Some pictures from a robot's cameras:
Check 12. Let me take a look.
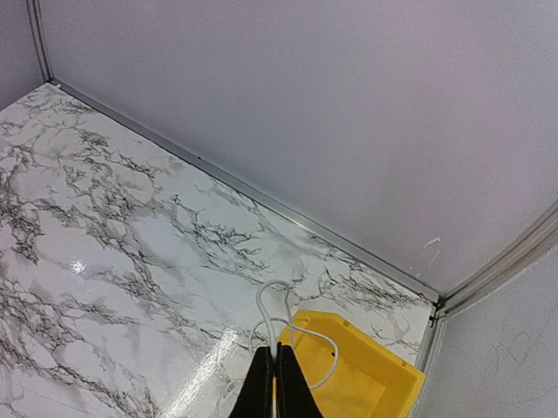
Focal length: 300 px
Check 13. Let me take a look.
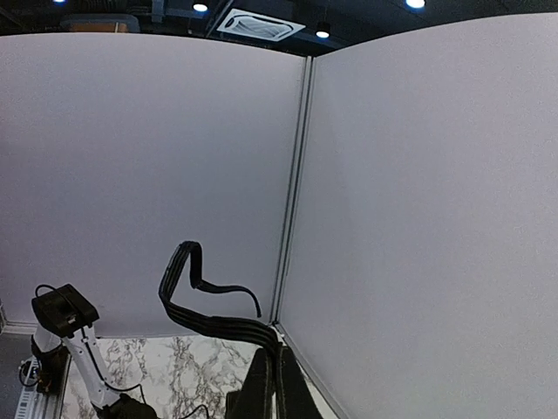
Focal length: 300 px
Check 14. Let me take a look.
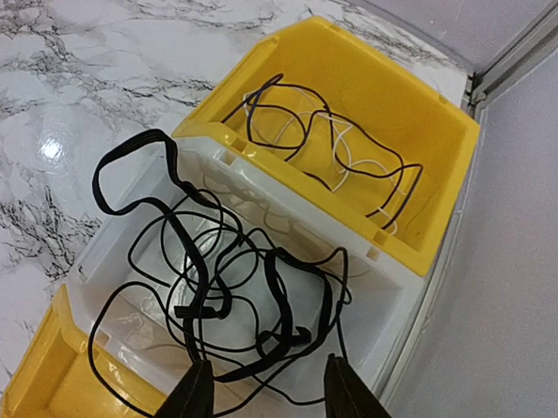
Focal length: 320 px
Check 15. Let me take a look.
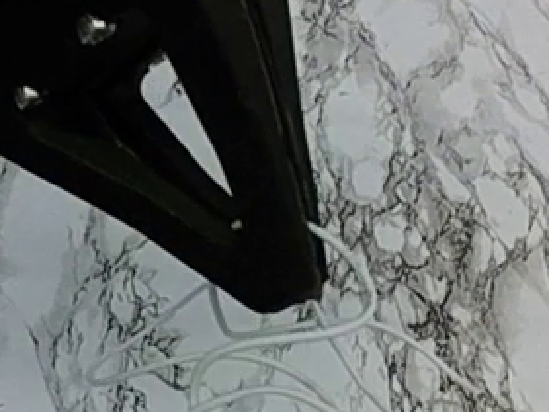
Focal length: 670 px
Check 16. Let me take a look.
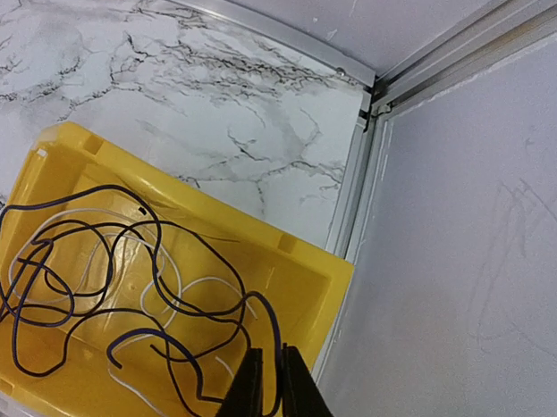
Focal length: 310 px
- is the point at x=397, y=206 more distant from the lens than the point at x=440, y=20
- yes
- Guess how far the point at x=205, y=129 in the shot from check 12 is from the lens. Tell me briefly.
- About 0.506 m from the camera.
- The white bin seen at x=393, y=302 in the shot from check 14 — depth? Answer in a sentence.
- That's 0.158 m.
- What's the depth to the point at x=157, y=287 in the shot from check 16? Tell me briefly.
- Maybe 0.175 m.
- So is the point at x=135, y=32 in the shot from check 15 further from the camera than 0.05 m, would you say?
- yes
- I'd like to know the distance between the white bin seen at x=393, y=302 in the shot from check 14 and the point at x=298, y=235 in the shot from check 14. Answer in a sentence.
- I get 0.063 m.
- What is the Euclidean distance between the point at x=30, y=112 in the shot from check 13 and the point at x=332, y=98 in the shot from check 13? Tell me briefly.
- Looks like 0.864 m.
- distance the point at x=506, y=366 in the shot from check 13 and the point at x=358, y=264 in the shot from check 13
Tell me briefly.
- Roughly 0.417 m.
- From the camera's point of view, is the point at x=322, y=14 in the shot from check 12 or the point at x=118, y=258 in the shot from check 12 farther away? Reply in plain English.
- The point at x=118, y=258 in the shot from check 12, by depth.
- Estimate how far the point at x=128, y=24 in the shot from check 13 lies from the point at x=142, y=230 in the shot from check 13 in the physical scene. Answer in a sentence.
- That's roughly 3.266 m.
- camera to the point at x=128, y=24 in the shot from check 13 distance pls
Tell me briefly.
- Maybe 2.834 m.
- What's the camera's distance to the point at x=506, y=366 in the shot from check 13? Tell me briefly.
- Approximately 0.317 m.
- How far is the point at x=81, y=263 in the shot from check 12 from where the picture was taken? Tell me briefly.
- 0.380 m from the camera.
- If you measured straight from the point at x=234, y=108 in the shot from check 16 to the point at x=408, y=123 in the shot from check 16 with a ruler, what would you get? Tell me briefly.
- About 0.166 m apart.
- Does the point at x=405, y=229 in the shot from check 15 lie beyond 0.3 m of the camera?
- yes
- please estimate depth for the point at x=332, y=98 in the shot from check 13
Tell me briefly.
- Approximately 0.802 m.
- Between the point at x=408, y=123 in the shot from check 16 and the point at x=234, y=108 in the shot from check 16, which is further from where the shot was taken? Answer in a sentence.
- The point at x=408, y=123 in the shot from check 16 sits farther back.
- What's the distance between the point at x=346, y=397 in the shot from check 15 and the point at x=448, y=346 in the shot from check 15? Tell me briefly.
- approx 0.076 m
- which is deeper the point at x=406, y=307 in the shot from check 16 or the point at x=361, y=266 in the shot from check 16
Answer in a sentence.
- The point at x=361, y=266 in the shot from check 16 is further away.
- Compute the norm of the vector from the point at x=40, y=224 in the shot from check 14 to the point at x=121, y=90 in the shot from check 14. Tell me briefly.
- roughly 0.134 m
